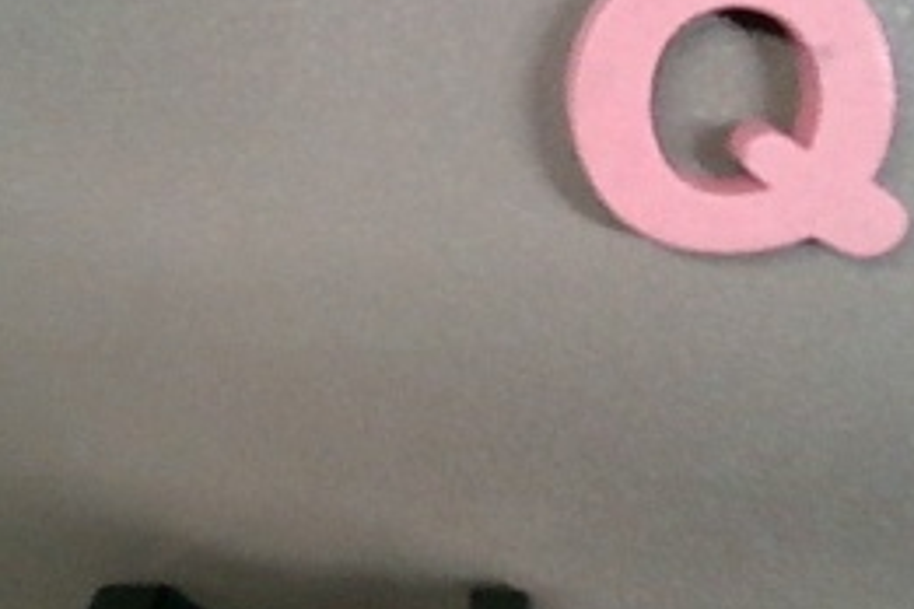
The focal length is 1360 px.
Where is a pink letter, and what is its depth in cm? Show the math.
Pixel: (810, 190)
Endpoints: (569, 99), (894, 99)
Size in the image = 894 - 569 = 325 px
Actual size ≈ 3.3 cm
Depth = focal length × actual size / size in the image = 1360 × 3.3 / 325 = 13.8 cm
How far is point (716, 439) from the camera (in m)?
0.150
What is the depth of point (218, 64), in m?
0.144
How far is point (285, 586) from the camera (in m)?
0.154
